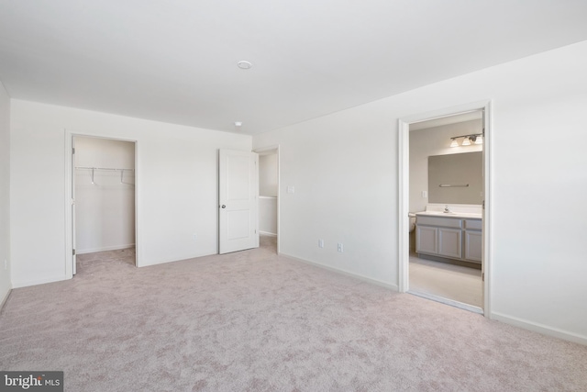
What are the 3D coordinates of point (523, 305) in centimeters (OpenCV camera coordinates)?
(208, 99, 246)

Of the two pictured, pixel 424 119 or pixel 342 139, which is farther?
pixel 342 139

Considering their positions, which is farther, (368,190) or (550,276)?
(368,190)

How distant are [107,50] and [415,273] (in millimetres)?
4479

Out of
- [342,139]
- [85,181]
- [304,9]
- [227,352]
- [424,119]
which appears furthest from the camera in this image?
[85,181]

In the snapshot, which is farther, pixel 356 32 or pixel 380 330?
pixel 380 330

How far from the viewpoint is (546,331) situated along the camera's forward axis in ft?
7.66

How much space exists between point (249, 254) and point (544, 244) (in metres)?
4.19

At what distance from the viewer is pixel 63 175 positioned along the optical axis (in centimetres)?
374

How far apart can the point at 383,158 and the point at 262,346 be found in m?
2.54

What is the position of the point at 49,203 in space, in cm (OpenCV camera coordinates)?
(-328, 10, 367)

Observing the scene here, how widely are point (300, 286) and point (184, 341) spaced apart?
158cm

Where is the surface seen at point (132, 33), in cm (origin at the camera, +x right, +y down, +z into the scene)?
(-118, -119, 200)

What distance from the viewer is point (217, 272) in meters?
4.10

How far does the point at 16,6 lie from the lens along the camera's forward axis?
171 centimetres

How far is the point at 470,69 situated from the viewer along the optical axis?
2637mm

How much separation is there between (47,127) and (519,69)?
17.9ft

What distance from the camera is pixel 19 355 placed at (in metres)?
2.04

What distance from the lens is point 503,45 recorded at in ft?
7.23

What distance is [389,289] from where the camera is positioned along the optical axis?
11.1 ft

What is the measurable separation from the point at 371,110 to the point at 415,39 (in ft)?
4.93

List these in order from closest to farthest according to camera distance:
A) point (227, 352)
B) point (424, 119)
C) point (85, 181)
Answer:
1. point (227, 352)
2. point (424, 119)
3. point (85, 181)

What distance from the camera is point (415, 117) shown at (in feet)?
10.4
